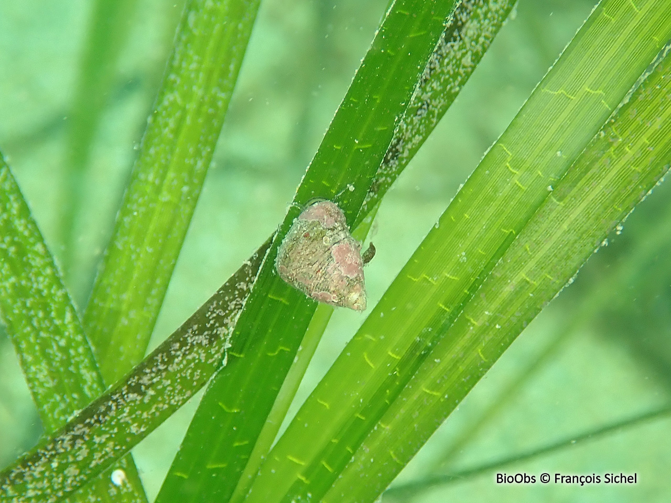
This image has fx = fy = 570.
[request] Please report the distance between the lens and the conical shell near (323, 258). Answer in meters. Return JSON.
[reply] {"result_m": 0.056}
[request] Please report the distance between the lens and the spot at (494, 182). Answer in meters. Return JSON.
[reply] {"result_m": 0.056}
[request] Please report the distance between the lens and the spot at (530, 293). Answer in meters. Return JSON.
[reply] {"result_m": 0.059}
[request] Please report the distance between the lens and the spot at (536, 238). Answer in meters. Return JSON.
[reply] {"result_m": 0.059}
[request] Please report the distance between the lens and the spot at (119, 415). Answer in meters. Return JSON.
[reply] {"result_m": 0.056}
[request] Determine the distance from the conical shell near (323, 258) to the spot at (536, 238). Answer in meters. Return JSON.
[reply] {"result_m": 0.022}
